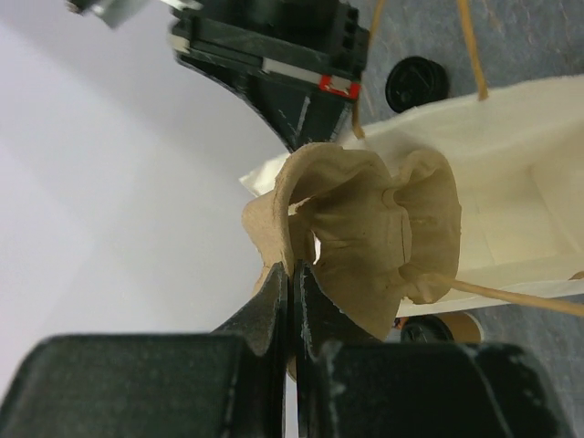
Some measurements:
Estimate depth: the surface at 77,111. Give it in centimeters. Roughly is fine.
64 centimeters
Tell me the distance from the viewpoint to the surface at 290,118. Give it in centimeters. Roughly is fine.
22 centimeters
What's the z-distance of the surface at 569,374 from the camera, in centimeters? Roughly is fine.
44 centimeters
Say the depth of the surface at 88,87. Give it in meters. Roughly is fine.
0.65 meters
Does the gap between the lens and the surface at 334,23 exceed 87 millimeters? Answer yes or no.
yes
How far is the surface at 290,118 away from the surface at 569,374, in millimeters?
476 millimeters
